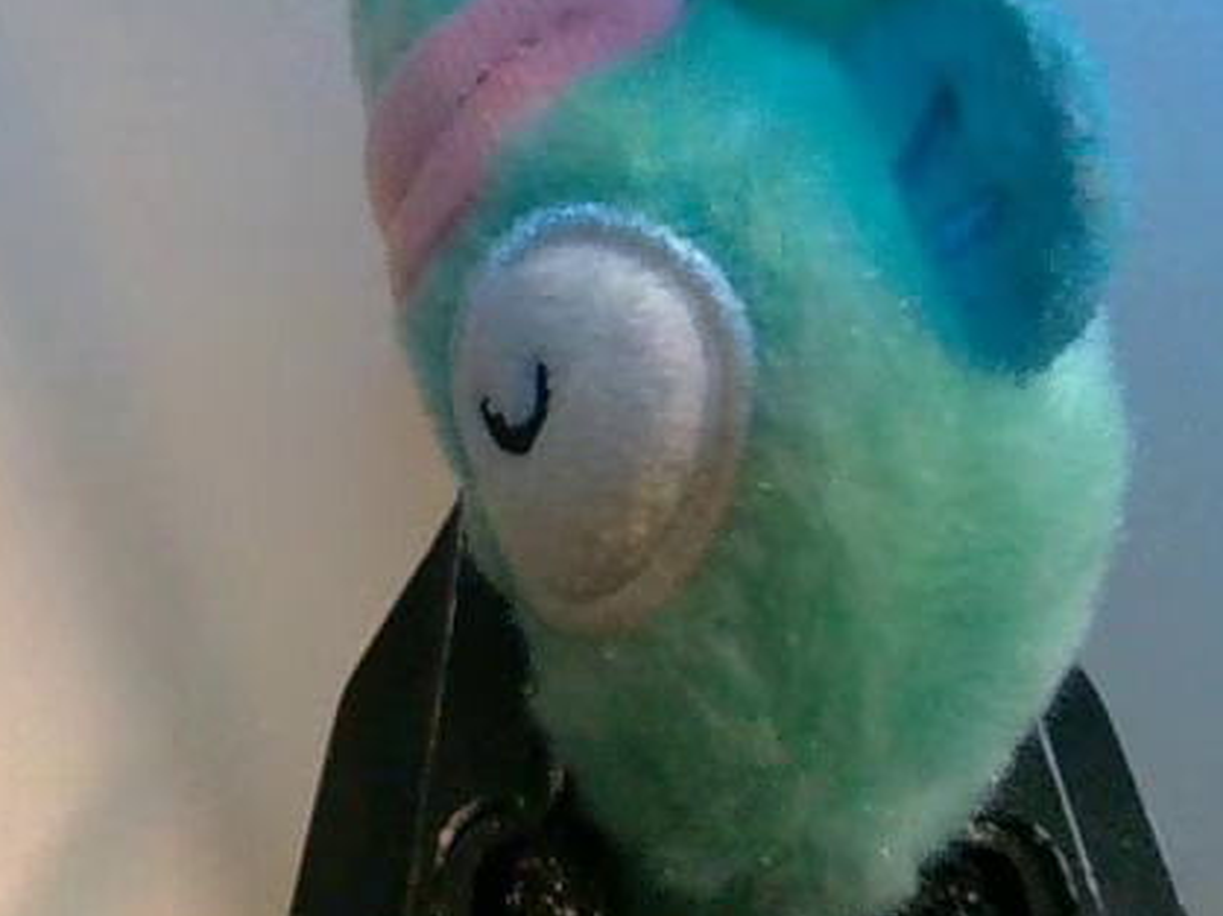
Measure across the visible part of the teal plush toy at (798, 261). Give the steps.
Physical size ≈ 3.9 cm
Edge pixels: (397, 307), (1115, 225)
Apparent size = √((1115 − 397)² + (307 − 225)²) = 723 px
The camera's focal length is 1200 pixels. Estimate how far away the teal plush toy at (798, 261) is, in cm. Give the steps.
Depth = focal length × physical size ÷ apparent size = 1200 × 3.9 ÷ 723 = 6.5 cm
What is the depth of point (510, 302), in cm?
6.2
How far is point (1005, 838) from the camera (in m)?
0.07
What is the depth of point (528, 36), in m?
0.07
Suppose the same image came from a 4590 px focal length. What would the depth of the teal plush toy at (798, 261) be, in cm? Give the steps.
Depth = focal length × physical size ÷ apparent size = 4590 × 3.9 ÷ 723 = 24.8 cm
